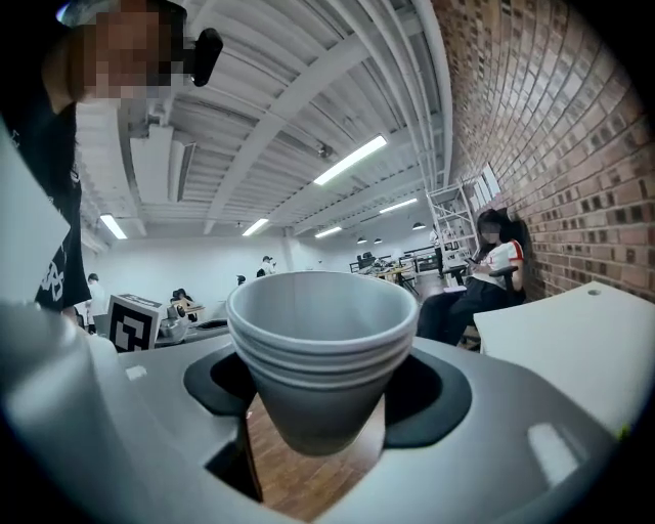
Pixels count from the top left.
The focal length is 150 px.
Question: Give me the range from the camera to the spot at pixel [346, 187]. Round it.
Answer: 12 feet

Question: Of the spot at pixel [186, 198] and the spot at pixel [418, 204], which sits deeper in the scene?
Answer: The spot at pixel [418, 204]

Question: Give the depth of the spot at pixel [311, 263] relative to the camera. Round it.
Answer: 18 feet

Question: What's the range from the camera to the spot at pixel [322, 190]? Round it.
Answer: 11 feet

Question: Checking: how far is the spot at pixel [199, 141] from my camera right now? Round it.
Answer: 4 feet

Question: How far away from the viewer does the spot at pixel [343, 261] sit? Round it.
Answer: 18 feet

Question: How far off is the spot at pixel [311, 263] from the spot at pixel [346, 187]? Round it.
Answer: 9 feet

